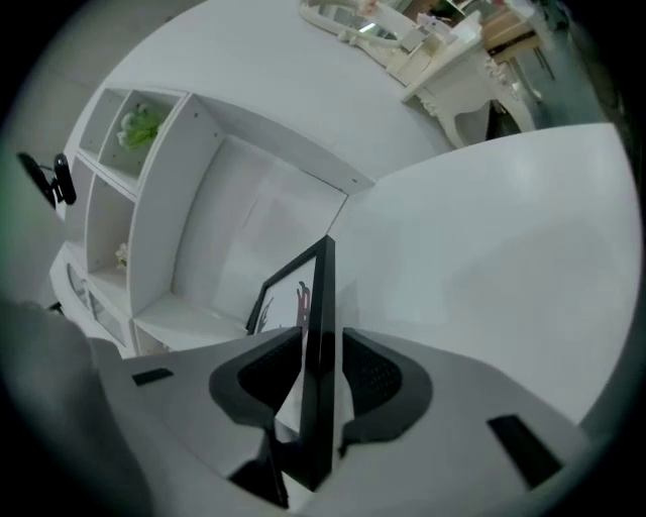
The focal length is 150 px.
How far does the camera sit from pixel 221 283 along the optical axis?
549mm

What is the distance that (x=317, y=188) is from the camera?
49.5cm

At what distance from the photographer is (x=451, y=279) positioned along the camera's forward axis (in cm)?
9.4

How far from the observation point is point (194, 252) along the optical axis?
502 mm

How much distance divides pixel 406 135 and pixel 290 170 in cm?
53.6

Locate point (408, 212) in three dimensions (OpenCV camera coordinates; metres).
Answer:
(0.106, -0.055, 0.174)

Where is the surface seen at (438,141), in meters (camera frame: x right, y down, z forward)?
(0.569, -0.567, 0.543)

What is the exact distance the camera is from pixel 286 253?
0.531 metres

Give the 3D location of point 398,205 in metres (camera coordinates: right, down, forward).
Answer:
(0.107, -0.073, 0.202)

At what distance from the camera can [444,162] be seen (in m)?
0.141

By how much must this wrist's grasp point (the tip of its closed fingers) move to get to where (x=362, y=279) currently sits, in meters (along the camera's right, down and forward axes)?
(0.060, -0.021, 0.097)

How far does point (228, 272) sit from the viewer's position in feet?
1.781

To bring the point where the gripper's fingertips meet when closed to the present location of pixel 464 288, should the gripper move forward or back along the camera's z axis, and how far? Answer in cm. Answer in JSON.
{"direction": "back", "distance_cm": 2.5}

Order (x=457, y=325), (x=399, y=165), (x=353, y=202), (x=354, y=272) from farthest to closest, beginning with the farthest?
(x=399, y=165)
(x=353, y=202)
(x=354, y=272)
(x=457, y=325)

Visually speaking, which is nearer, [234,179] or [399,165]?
[234,179]

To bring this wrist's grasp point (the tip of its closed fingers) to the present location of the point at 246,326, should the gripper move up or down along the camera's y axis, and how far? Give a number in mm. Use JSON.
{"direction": "down", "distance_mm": 248}

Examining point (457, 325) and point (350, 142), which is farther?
point (350, 142)

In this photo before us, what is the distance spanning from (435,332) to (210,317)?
753 millimetres

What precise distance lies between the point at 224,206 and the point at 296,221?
27.4cm

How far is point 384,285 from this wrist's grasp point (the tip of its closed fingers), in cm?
9.4

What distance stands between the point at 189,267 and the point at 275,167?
0.528m

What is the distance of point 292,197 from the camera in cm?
50.1

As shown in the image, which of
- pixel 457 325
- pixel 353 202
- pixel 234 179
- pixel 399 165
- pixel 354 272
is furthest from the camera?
pixel 399 165

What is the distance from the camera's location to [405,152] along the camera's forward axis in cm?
54.2

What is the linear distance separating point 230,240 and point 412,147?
0.857 metres

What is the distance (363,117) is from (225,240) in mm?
730

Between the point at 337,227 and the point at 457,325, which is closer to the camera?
the point at 457,325
